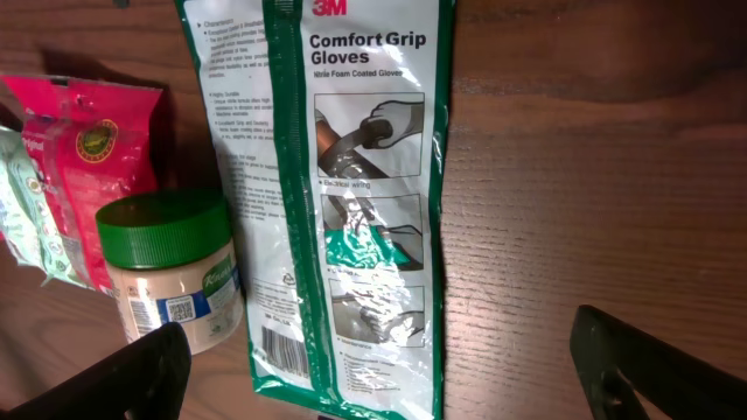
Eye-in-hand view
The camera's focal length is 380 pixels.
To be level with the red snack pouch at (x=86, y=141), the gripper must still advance 15 cm.
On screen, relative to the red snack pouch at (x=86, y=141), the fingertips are lower.
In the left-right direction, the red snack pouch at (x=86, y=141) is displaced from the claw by 17 cm to the left.
